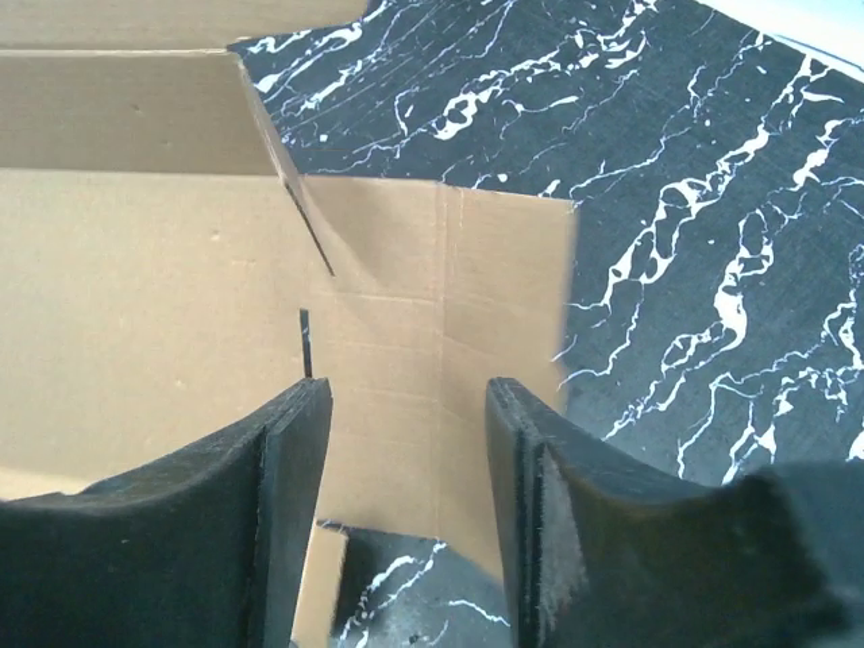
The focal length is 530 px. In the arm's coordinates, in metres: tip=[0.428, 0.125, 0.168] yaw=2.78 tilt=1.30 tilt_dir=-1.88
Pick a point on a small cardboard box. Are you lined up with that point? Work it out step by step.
Small cardboard box: pixel (409, 338)
Going straight down, the gripper lands at: (453, 458)
Gap right in the image ≈ -0.014 m
Gap up in the image ≈ 0.048 m
Image right, in the arm's axes = (cos(yaw), sin(yaw)) = (cos(2.78), sin(2.78)) = (-0.935, 0.354)
Image up, in the arm's axes = (-sin(yaw), cos(yaw)) = (-0.354, -0.935)
Move = gap right × image right + gap up × image up = -0.014 × (-0.935, 0.354) + 0.048 × (-0.354, -0.935) = (-0.004, -0.050) m
Target = tip + move = (0.428, 0.125) + (-0.004, -0.050) = (0.424, 0.075) m
Distance to move = √((-0.004)² + (-0.050)²) = 0.050 m
Lined up (within 0.02 m)? 0.050 ≥ 0.02, so no
